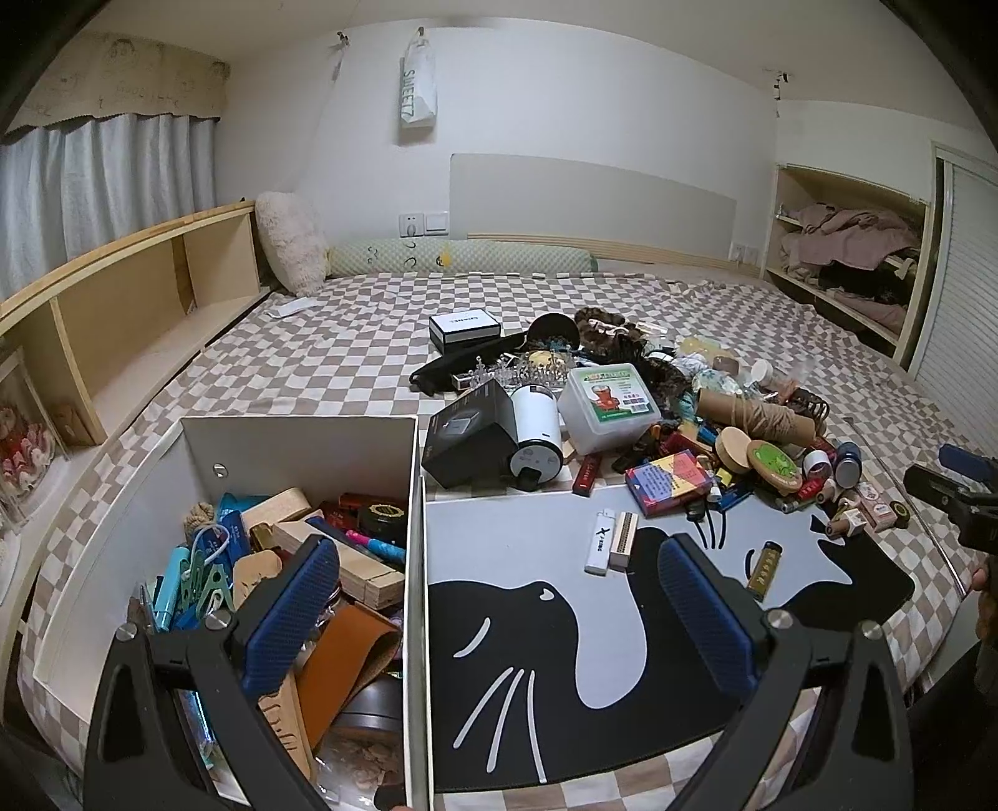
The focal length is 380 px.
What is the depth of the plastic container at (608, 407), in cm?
46.0
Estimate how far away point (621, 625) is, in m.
0.282
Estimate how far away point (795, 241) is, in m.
1.112
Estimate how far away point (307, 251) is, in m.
0.926
